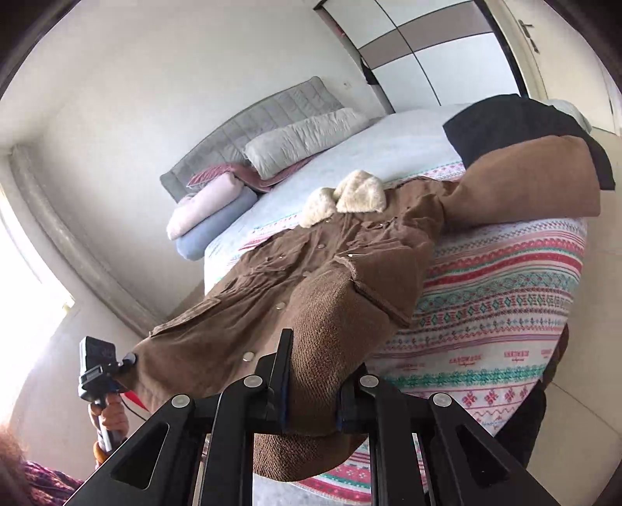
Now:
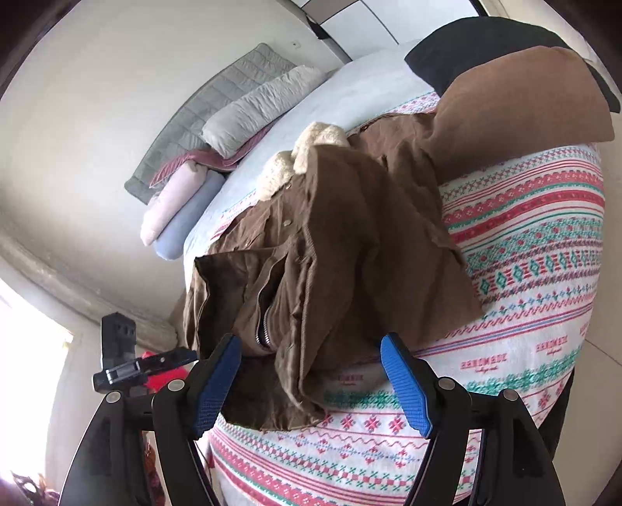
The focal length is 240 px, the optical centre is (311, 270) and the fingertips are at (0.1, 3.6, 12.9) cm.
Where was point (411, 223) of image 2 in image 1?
[423, 267]
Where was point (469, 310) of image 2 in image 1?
[458, 325]
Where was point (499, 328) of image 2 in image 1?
[477, 338]
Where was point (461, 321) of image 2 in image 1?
[451, 330]
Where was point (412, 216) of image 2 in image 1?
[425, 261]
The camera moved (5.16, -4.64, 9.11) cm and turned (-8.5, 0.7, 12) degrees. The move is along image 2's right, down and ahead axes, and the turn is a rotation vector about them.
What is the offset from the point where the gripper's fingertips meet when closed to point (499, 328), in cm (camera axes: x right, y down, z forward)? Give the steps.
In image 1: (477, 338)
Lens distortion: too large to triangulate
Estimated depth ≈ 15.8 cm
Right of the camera ≈ 16.5 cm
Down from the camera ≈ 5.1 cm
Offset = (right, down, depth) - fingertips = (16.5, 5.1, 15.8) - (0.1, 3.6, 12.9) = (16.4, 1.5, 2.9) cm
Between the fingers? no
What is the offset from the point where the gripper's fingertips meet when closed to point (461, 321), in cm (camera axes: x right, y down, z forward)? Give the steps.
In image 1: (451, 330)
Lens distortion: significant, but it mostly cancels in the depth
Corrected for the turn = (451, 330) rotated by (8.5, -0.7, -12) degrees = (450, 264)
Disparity in y = 264 - 321 = -57 px
Pixels from centre = 264 - 270 = -6 px
Depth = (focal length · move down - pixels from centre · move ahead) / disparity = (240 · (-4.64) - (-6) · 9.11) / (-57) = (-1113.6 - (-54.66)) / (-57) = -1058.94 / (-57) = 18.6 cm
Right of the camera ≈ 13.8 cm
Down from the camera ≈ 4.6 cm
Offset = (right, down, depth) - fingertips = (13.8, 4.6, 18.6) - (0.1, 3.6, 12.9) = (13.7, 1.0, 5.7) cm
Between the fingers? no
